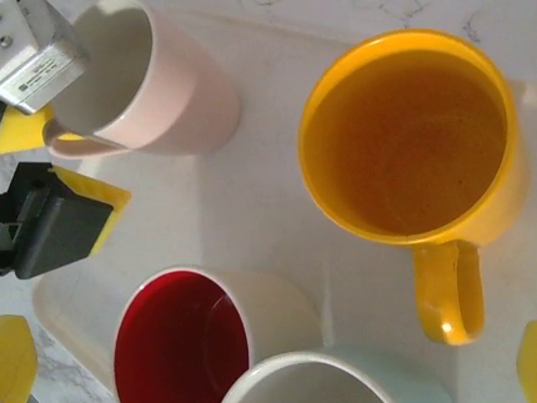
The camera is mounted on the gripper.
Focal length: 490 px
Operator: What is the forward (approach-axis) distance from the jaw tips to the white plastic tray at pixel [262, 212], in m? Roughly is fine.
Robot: roughly 0.20 meters
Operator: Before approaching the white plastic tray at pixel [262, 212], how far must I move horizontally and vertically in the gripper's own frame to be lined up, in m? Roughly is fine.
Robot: left 0.01 meters and down 0.09 meters
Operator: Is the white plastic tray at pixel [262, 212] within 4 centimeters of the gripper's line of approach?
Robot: no
